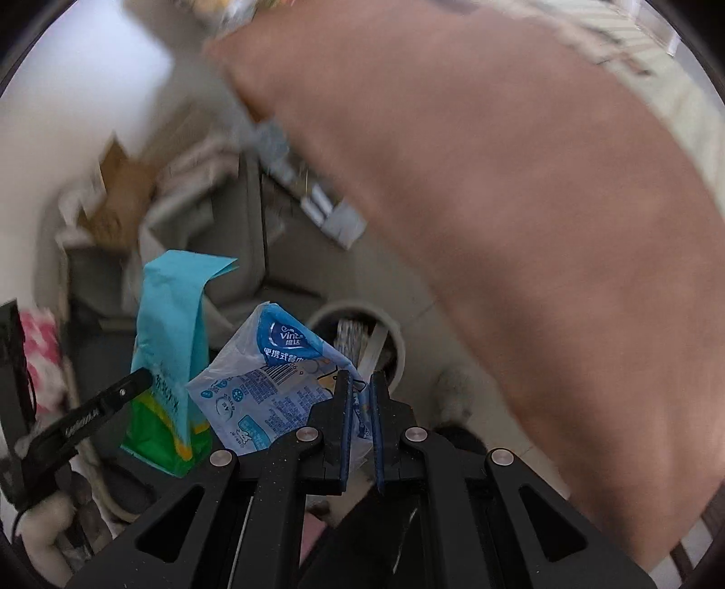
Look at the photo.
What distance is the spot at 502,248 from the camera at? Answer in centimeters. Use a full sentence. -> The spot at 502,248 lies at roughly 11.9 cm from the camera.
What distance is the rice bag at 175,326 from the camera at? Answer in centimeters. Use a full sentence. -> The rice bag at 175,326 lies at roughly 15.3 cm from the camera.
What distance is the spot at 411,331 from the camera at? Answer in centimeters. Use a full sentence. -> The spot at 411,331 lies at roughly 82.1 cm from the camera.
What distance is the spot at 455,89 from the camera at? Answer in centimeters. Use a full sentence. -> The spot at 455,89 lies at roughly 13.2 cm from the camera.
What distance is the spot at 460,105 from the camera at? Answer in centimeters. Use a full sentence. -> The spot at 460,105 lies at roughly 13.1 cm from the camera.
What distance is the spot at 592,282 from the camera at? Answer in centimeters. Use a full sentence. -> The spot at 592,282 lies at roughly 10.2 cm from the camera.
